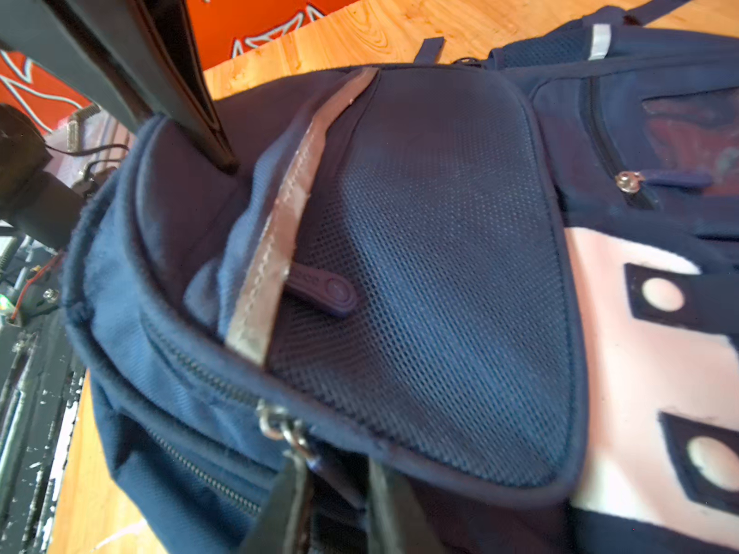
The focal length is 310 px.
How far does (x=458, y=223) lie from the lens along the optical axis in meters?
0.12

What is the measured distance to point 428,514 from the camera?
3.60 inches

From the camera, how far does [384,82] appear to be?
0.546ft

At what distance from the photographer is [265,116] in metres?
0.13

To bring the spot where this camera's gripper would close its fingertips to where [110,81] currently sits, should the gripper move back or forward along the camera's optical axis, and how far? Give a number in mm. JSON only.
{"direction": "back", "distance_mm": 18}

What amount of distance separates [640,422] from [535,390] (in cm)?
4.4

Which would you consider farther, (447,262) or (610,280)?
(610,280)

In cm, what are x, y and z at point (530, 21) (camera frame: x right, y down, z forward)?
(18.3, -27.7, 36.8)

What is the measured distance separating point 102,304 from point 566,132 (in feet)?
0.77

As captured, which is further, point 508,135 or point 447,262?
point 508,135

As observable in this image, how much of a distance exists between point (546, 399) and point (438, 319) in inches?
1.48

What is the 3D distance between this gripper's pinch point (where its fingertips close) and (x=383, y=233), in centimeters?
6.5

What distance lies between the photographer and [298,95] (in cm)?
13.8

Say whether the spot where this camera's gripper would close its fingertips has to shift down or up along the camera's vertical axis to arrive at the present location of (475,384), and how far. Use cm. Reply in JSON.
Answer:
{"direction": "up", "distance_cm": 1.8}

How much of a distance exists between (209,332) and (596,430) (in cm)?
12.3

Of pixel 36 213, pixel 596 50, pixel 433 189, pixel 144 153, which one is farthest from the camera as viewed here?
pixel 36 213

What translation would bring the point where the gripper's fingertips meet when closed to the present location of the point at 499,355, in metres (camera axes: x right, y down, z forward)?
(0.050, -0.025, 0.006)

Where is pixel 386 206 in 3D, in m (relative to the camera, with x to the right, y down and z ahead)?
(0.006, -0.025, 0.115)

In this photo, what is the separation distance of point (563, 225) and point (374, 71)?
121 mm

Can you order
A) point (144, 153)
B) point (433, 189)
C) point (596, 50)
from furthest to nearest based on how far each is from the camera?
point (596, 50)
point (433, 189)
point (144, 153)

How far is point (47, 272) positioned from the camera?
30.5cm

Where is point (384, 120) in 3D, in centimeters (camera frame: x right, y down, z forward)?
(0.6, -7.0, 14.7)

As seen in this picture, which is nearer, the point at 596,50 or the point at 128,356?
the point at 128,356

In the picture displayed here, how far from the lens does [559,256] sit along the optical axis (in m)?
0.13

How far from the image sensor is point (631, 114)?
0.639ft

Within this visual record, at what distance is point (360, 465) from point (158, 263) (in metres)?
0.07

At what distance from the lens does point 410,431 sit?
0.261ft
